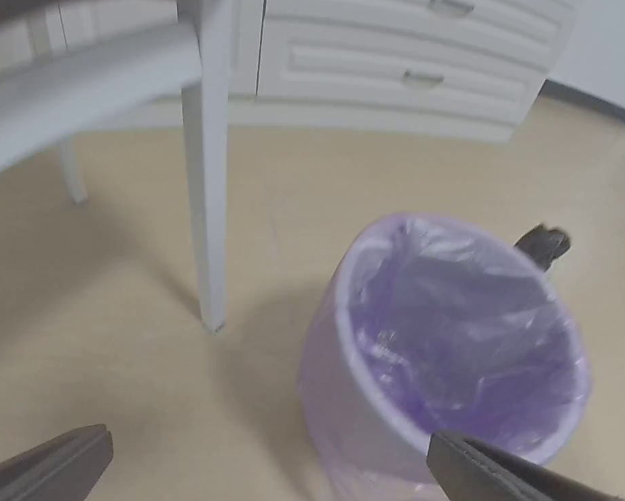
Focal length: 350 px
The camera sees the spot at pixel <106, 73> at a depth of 15 centimetres.
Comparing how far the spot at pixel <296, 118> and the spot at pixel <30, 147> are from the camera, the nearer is the spot at pixel <30, 147>.
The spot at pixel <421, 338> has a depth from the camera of 35 centimetres.
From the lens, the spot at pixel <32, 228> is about 51 centimetres away.
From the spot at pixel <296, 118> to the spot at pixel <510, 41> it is 58 centimetres.
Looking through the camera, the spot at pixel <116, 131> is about 73 centimetres away.
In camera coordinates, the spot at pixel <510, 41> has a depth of 75 centimetres.
